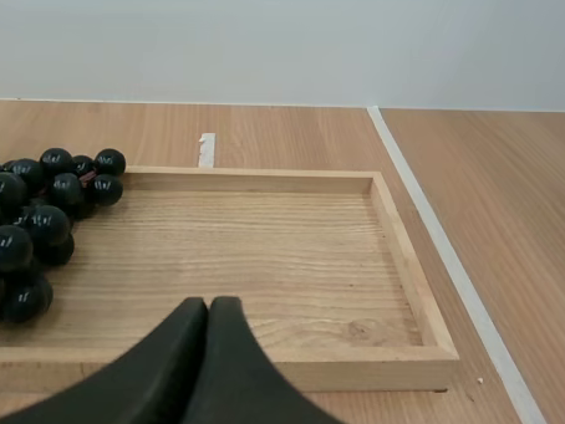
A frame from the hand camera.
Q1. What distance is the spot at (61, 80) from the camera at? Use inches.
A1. I'd say 17.6in.

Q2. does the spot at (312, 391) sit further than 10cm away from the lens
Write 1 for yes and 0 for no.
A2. 1

